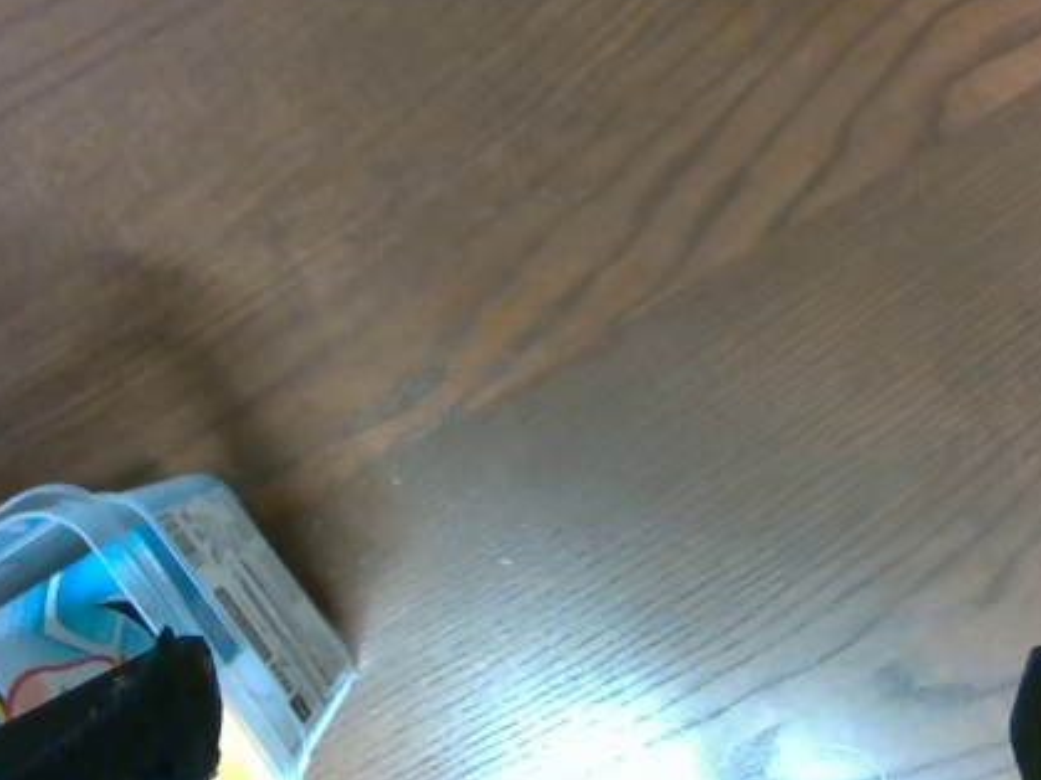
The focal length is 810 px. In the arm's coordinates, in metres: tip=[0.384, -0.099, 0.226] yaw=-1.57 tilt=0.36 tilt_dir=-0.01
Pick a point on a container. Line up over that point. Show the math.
Container: pixel (43, 597)
Spot straight below the gripper: (614, 459)
Error right in the image ≈ -0.220 m
Error up in the image ≈ -0.052 m
Image right, in the arm's axes = (cos(yaw), sin(yaw)) = (cos(-1.57), sin(-1.57)) = (0.001, -1.000)
Image up, in the arm's axes = (-sin(yaw), cos(yaw)) = (1.000, 0.001)
Move = error right × image right + error up × image up = -0.220 × (0.001, -1.000) + (-0.052) × (1.000, 0.001) = (-0.052, 0.220) m
Target = tip + move = (0.384, -0.099) + (-0.052, 0.220) = (0.332, 0.121) m
Length of the move = √((-0.052)² + 0.220²) = 0.226 m
Lined up already (within 0.02 m)? 0.226 ≥ 0.02, so no
